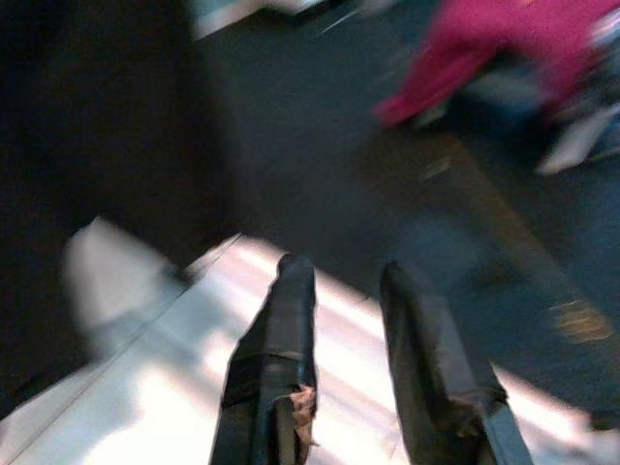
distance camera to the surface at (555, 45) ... 87.4 centimetres
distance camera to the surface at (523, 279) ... 88.8 centimetres
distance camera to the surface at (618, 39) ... 81.3 centimetres
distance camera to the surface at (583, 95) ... 93.4 centimetres
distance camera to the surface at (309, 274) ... 8.8 centimetres
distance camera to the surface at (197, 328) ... 84.3 centimetres
